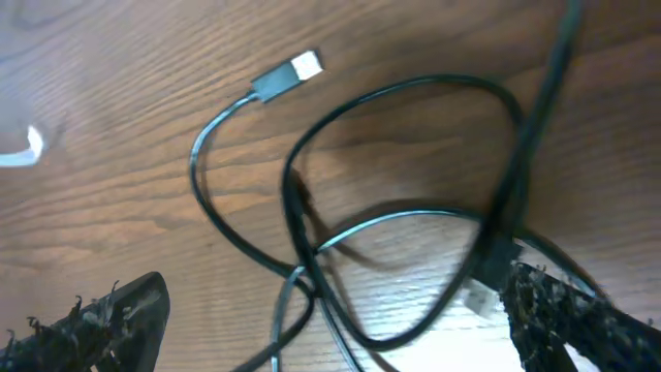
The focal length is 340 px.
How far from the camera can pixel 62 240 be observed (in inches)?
11.28

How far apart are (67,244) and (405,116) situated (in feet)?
0.976

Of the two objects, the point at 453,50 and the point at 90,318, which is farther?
the point at 453,50

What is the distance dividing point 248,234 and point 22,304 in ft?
0.899

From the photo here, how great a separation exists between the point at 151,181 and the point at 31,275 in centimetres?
18.2

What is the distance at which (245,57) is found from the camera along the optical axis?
0.207 meters

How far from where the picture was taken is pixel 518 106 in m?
0.143

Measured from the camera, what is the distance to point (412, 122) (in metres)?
0.162

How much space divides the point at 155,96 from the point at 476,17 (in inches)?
8.39

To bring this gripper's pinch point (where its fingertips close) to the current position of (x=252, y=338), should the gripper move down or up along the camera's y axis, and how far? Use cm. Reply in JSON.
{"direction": "down", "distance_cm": 5.6}

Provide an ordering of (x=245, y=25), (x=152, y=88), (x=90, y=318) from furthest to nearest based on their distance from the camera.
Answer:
(x=152, y=88) > (x=245, y=25) > (x=90, y=318)

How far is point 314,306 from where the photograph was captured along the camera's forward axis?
0.180m

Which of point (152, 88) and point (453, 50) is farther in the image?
point (152, 88)

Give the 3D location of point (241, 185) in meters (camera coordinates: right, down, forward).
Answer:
(-0.053, 0.001, 0.205)

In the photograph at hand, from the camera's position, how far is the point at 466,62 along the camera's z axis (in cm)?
15.2

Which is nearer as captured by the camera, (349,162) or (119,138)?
(349,162)

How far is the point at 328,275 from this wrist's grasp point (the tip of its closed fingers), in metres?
0.084

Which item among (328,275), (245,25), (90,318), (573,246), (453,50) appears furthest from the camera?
(245,25)

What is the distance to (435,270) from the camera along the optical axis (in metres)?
0.155

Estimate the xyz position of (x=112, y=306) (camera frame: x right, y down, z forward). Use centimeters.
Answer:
(-4.8, 2.7, 7.4)

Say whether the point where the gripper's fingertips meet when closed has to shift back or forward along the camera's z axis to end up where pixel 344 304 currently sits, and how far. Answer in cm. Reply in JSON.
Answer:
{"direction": "forward", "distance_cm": 7.9}

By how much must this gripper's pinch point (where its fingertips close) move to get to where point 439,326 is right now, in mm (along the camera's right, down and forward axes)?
(52, 30, 59)

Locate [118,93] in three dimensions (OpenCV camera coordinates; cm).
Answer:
(-16.3, -7.1, 26.0)

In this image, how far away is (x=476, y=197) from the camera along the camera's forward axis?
0.488 feet

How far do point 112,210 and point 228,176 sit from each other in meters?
0.119

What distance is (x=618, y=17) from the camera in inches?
5.09

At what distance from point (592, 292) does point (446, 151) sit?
0.079m
